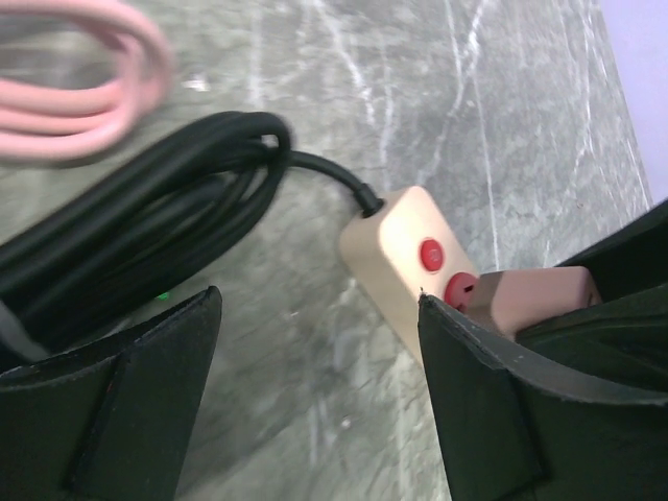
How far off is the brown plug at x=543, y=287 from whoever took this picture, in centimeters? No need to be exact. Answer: approx. 16 centimeters
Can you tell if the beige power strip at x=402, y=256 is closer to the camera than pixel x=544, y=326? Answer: no
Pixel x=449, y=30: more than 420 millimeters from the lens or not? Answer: no
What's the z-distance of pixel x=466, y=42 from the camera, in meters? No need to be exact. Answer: approx. 0.30 meters
